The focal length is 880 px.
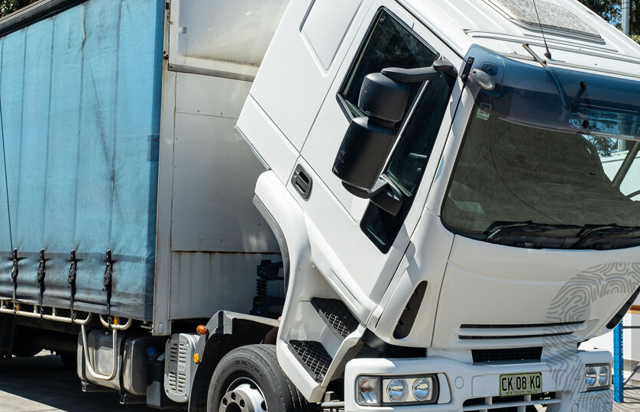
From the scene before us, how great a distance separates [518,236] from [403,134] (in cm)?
93

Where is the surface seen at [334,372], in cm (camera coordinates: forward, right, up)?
(558, 9, -105)

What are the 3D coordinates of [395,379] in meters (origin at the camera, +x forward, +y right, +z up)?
(5.23, 0.44, -1.03)

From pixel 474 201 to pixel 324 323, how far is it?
134 centimetres

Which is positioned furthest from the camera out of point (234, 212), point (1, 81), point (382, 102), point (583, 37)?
point (1, 81)

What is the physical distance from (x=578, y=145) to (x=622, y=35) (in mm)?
1347

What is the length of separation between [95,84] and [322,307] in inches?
122

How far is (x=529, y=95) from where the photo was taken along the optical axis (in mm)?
4801

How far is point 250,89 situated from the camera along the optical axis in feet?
22.1

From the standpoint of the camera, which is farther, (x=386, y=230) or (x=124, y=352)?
(x=124, y=352)

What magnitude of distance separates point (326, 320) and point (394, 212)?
1.03 metres

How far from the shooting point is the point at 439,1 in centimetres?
527

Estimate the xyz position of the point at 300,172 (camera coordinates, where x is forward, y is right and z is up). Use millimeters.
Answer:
(5797, -129, 225)

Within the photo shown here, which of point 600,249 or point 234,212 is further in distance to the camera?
point 234,212

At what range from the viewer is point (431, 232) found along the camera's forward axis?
5019 millimetres

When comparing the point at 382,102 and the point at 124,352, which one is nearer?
the point at 382,102

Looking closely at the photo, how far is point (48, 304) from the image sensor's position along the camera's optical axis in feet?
26.1

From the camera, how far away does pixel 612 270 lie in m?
5.71

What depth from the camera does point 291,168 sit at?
19.3 feet

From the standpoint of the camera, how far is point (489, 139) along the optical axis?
5024mm

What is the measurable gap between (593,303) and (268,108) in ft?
8.34

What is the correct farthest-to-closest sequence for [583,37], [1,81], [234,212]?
[1,81] > [234,212] > [583,37]

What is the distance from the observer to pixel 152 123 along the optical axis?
22.0ft
